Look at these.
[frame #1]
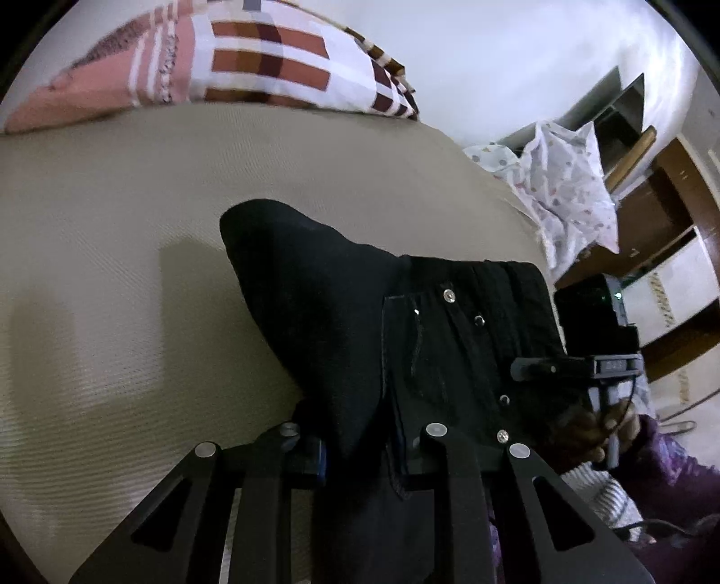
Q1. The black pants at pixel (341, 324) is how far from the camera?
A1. About 109 mm from the camera.

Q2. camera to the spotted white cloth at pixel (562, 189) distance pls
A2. Looks like 776 mm.

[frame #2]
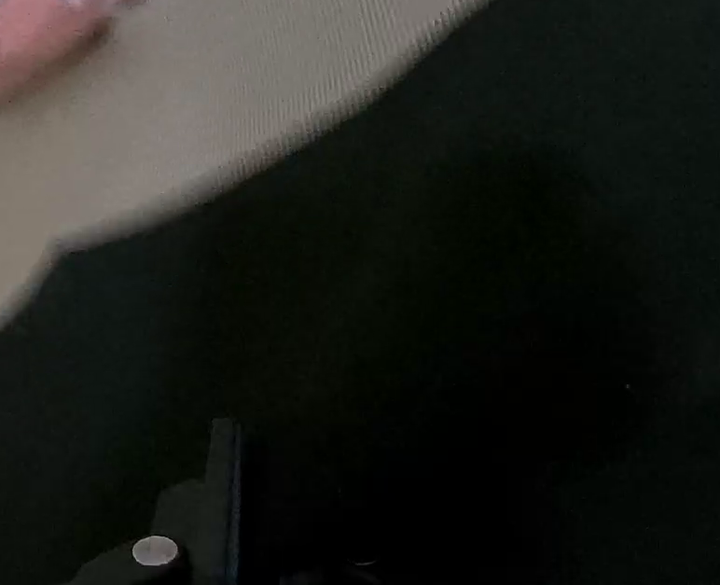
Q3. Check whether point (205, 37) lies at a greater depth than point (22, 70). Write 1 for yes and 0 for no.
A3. 0

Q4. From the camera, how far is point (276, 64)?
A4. I'd estimate 247 mm.

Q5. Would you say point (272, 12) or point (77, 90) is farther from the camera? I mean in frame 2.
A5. It's point (77, 90).

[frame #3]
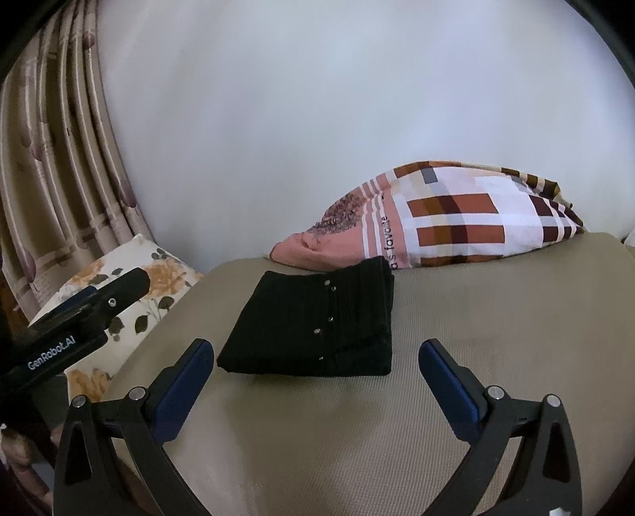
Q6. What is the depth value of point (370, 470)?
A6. Somewhere near 173 mm.

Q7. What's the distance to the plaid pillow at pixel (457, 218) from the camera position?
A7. It's 367 mm away.

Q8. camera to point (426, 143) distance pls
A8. 473 mm or so.

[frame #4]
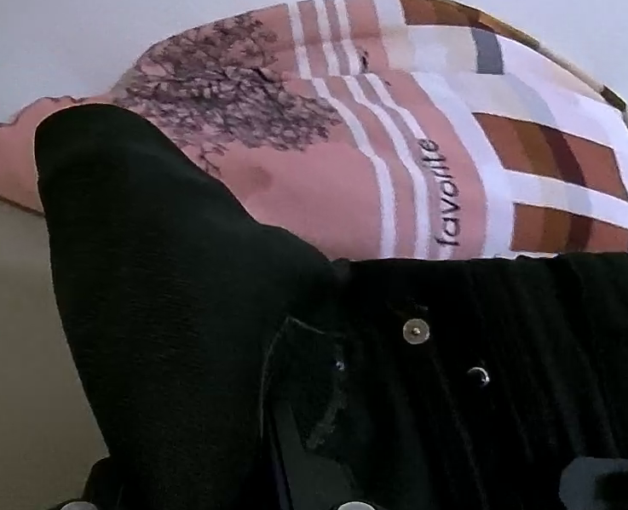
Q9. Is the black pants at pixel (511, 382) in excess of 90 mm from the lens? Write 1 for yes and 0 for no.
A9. 1

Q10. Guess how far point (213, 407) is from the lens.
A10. About 103 mm from the camera.

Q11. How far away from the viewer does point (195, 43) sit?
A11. About 412 mm.

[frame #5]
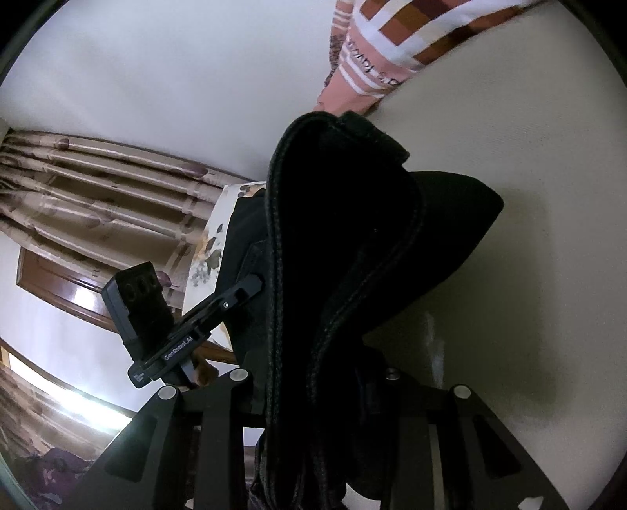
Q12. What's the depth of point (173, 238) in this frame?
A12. It's roughly 1009 mm from the lens.

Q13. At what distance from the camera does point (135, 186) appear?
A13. It's 878 mm away.

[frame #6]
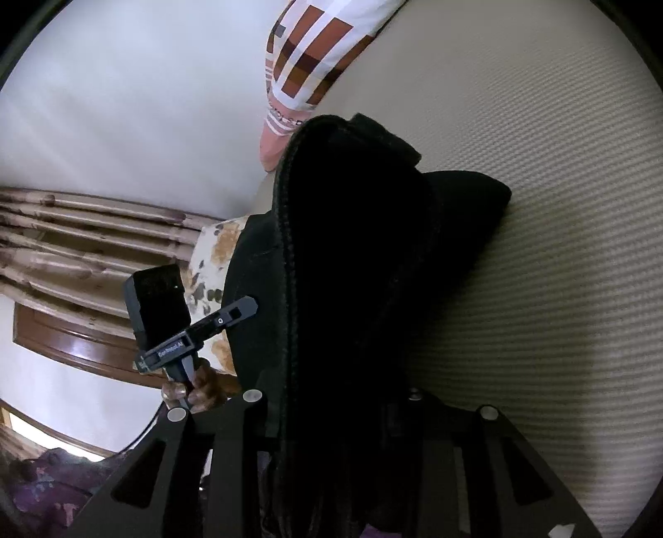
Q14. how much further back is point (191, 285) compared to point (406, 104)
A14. Depth difference is 781 mm.

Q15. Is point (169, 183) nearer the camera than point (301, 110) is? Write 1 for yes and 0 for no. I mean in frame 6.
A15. 0

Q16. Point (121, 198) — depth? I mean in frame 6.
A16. 1005 mm from the camera.

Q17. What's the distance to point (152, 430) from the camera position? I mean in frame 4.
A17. Roughly 93 mm from the viewpoint.

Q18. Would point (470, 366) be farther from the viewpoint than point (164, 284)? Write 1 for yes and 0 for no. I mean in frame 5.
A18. 0

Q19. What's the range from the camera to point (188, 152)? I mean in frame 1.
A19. 198 mm, roughly.

